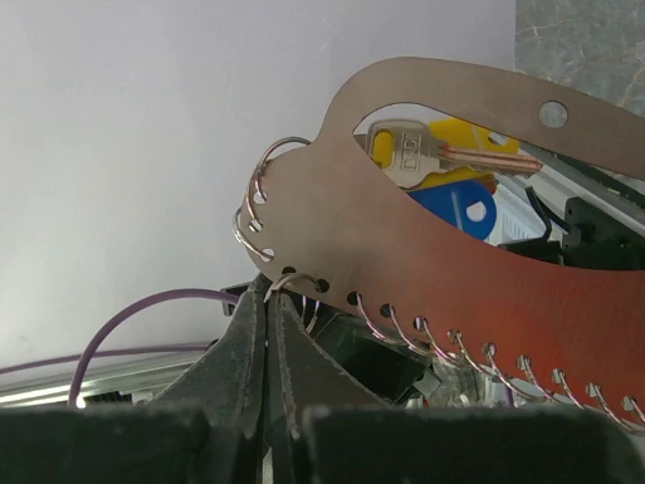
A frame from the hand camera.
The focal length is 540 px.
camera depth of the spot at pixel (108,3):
0.611 m
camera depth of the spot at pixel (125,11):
0.619 m
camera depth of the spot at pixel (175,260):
0.779 m
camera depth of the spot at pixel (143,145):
0.694 m
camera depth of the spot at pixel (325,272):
0.168 m
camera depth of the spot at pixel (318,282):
0.168 m
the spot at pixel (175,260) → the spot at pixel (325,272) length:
0.649 m
